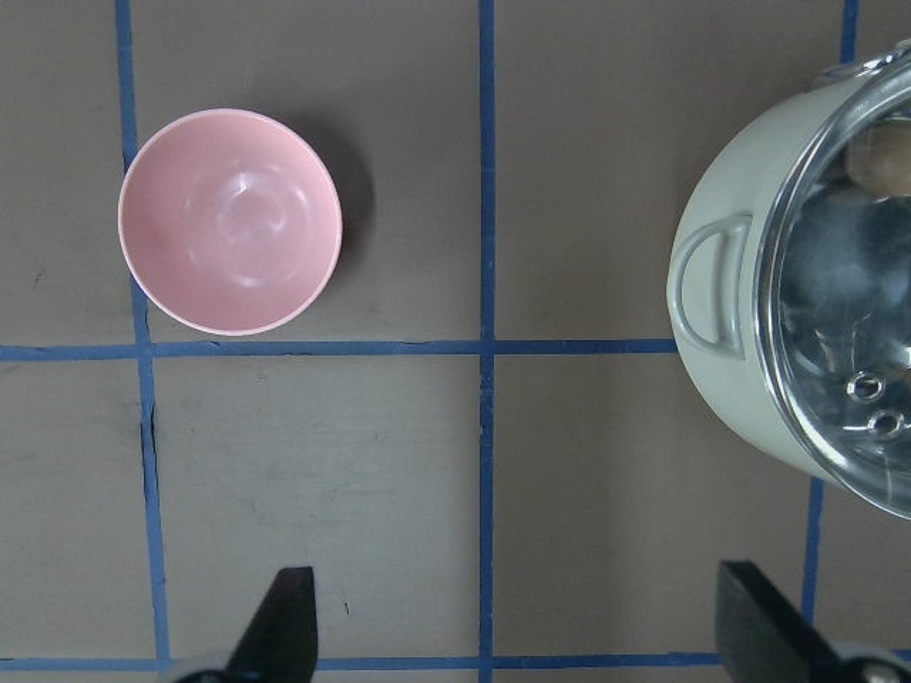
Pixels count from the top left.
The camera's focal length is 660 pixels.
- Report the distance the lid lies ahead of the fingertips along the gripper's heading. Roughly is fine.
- 26 cm
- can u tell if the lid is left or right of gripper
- Right
